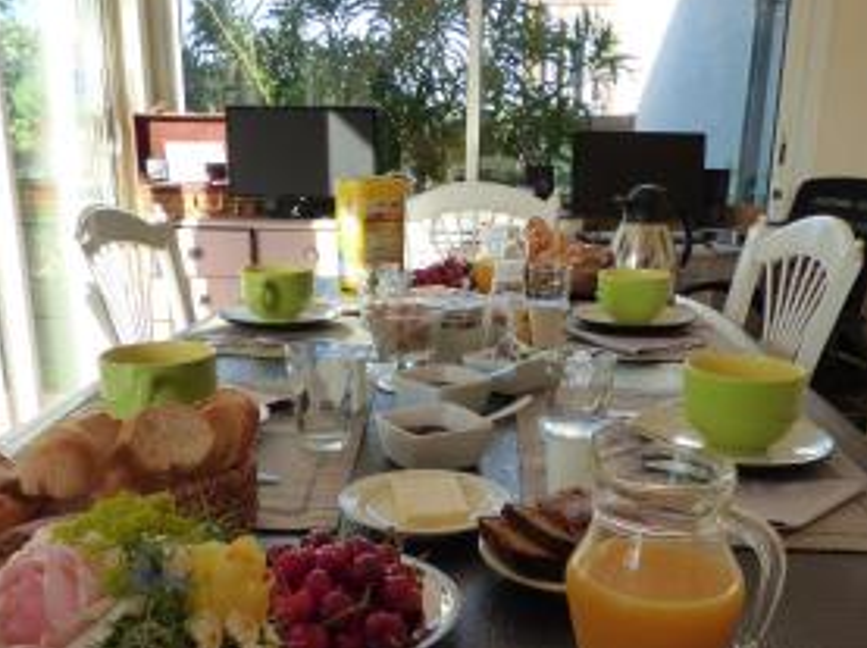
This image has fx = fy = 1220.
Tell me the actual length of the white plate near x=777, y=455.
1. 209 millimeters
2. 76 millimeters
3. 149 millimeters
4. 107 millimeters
1. 209 millimeters
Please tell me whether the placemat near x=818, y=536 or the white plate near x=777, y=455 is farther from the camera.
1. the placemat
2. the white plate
2. the white plate
